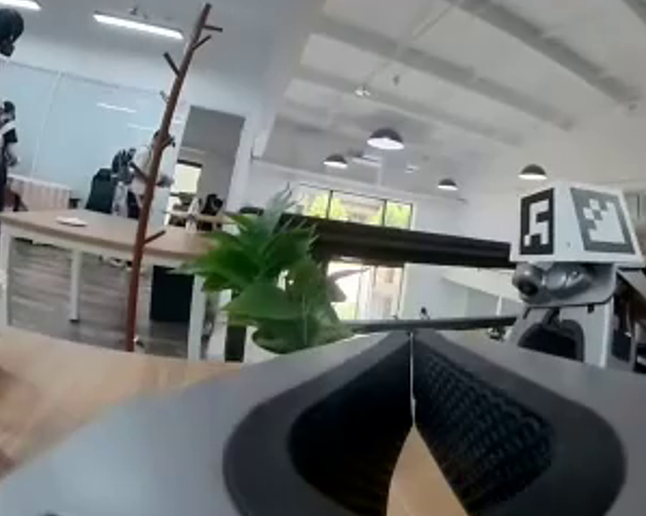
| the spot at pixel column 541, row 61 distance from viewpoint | 11.1 feet |
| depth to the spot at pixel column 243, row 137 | 17.0 feet |
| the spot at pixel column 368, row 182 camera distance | 22.2 feet |
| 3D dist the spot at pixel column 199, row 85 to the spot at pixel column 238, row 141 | 3.6 feet |
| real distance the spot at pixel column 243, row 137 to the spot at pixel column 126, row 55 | 7.3 feet |
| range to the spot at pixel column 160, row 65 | 14.3 feet |
